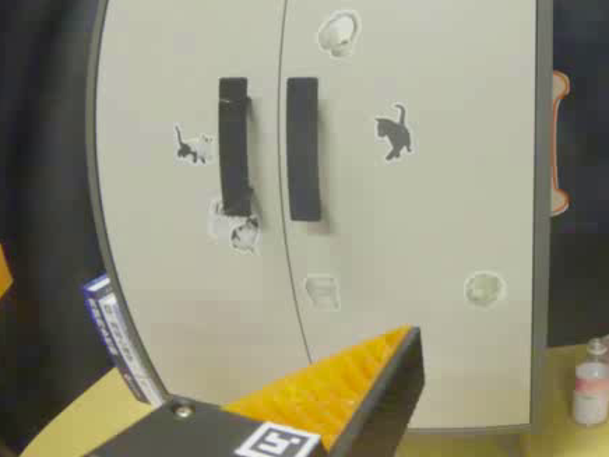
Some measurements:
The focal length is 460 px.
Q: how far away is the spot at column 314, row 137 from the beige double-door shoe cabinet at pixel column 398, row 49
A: About 12.6 centimeters.
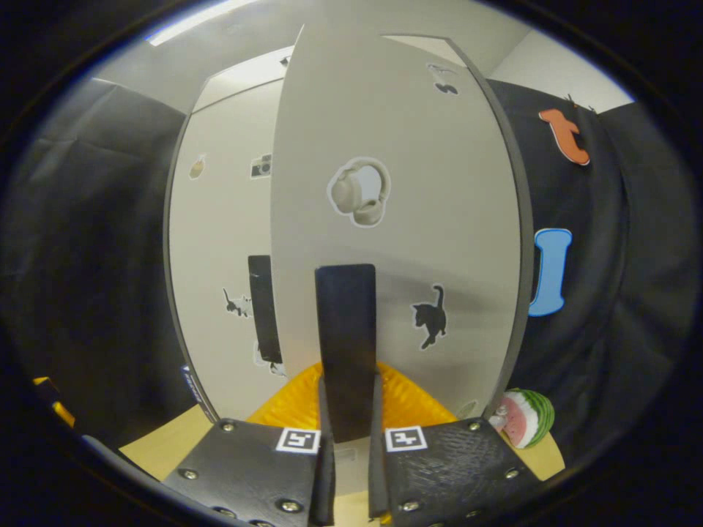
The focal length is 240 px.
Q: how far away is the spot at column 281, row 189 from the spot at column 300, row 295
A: About 9.7 centimeters.
